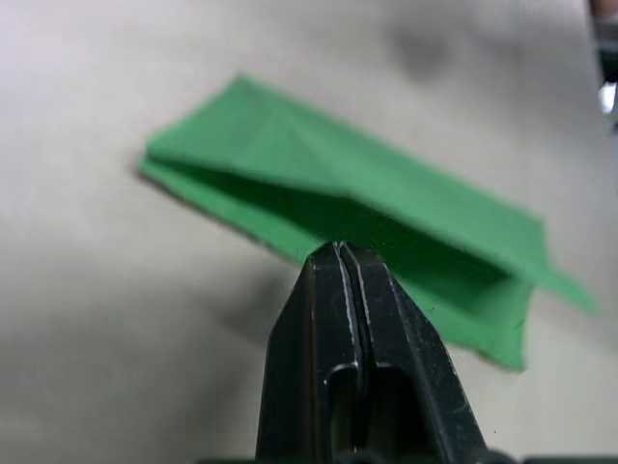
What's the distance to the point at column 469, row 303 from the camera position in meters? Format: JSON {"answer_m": 0.13}
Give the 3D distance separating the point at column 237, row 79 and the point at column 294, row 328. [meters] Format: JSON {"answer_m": 0.13}
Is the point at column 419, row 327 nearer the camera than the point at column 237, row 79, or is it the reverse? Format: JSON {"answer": "point at column 419, row 327"}
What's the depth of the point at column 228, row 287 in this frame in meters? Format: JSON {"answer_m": 0.11}
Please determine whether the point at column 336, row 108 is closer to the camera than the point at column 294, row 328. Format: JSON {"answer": false}
